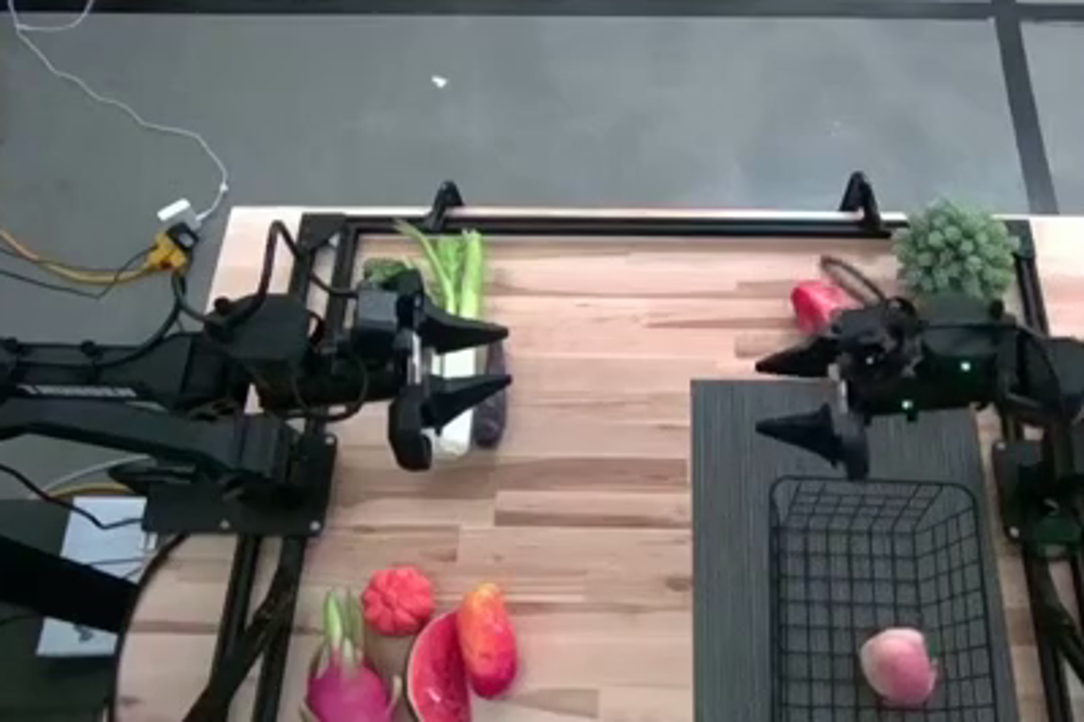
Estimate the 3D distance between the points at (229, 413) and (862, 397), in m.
0.55
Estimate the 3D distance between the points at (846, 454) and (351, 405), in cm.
43.2
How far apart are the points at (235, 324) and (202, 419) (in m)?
0.12
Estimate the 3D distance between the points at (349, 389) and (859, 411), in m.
0.44
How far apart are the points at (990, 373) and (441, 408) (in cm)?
47.4
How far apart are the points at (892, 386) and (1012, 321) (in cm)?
12.1
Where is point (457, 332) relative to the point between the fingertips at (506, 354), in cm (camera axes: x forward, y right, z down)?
0.8, -4.6, -2.0
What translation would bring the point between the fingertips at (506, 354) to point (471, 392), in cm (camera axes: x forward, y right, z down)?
-2.8, -2.6, 3.3
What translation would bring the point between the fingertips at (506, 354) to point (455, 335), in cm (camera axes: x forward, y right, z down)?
1.1, -4.9, -1.7
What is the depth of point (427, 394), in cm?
71.4
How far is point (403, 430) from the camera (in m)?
0.69
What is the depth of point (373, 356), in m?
0.71
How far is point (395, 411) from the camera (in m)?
0.70
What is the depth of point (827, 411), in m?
0.76
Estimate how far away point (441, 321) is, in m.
0.78
